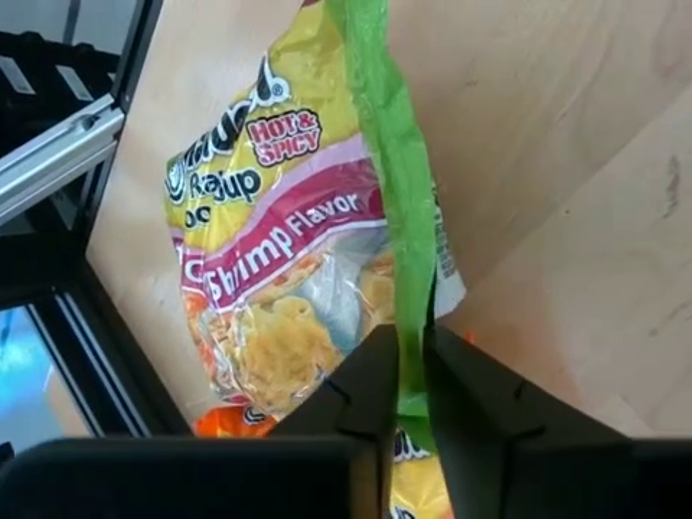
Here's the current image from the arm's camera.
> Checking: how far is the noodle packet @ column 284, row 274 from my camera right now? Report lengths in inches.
5.0 in
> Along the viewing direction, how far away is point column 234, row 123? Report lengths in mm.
129 mm
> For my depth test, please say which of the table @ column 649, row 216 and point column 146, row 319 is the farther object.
point column 146, row 319
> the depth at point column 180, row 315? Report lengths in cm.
25.4 cm
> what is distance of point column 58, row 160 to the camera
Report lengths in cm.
25.2 cm
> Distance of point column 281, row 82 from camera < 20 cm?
yep
